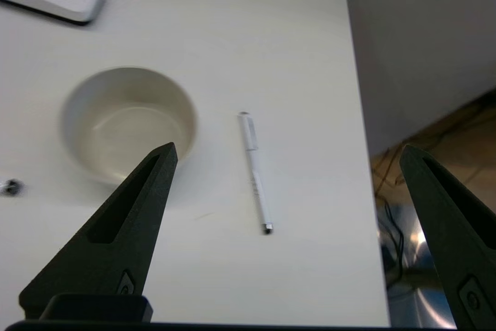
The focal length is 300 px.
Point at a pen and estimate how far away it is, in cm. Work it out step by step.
Pixel: (250, 138)
Edge pixels: (244, 111), (268, 233)
Size in pixels = sqrt((268 - 244)^2 + (233 - 111)^2) = 124 px
True size: about 14.3 cm
Depth = focal length * true size / size in pixels = 300 * 14.3 / 124 = 34.6 cm
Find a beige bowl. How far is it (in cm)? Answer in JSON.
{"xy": [129, 113], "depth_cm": 30.6}
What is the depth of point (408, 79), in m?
0.715
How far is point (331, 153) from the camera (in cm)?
36.5
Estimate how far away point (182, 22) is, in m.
0.378
